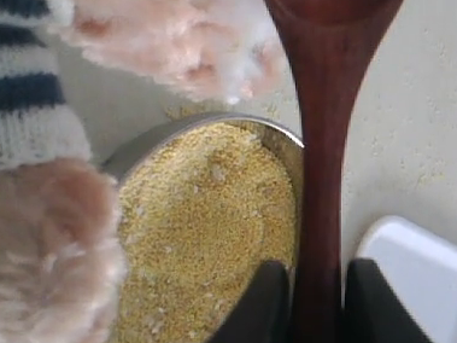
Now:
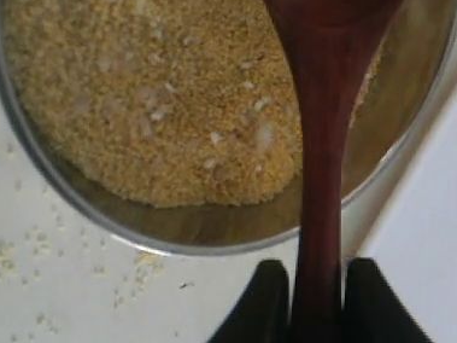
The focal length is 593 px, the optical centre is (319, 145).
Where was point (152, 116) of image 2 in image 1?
[152, 331]
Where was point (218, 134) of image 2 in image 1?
[194, 331]
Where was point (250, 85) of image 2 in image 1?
[210, 294]
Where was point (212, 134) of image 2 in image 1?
[190, 332]
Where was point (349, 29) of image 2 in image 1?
moved
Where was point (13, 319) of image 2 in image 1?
out of view
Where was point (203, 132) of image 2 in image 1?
[184, 332]
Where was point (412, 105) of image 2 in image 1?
hidden
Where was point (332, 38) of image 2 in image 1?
moved
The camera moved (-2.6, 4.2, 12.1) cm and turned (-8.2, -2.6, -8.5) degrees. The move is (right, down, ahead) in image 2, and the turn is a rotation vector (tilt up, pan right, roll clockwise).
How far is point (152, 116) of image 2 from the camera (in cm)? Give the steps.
In image 1: (152, 331)
Lens distortion: small
With the camera's turn undone = (152, 331) rotated by (8.2, 2.6, 8.5) degrees = (167, 217)
Parallax in y = 217 - 116 = 101 px
Pixels from centre = 217 - 145 = 72 px
Depth = (focal length * move down - pixels from centre * move ahead) / parallax = (593 * 4.2 - 72 * 12.1) / 101 = (2490.6 - 871.2) / 101 = 1619.4 / 101 = 16.0 cm
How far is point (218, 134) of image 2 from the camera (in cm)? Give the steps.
In image 1: (194, 331)
Lens distortion: small
With the camera's turn undone = (194, 331) rotated by (8.2, 2.6, 8.5) degrees = (206, 223)
Parallax in y = 223 - 134 = 89 px
Pixels from centre = 223 - 145 = 78 px
Depth = (focal length * move down - pixels from centre * move ahead) / parallax = (593 * 4.2 - 78 * 12.1) / 89 = (2490.6 - 943.8) / 89 = 1546.8 / 89 = 17.4 cm
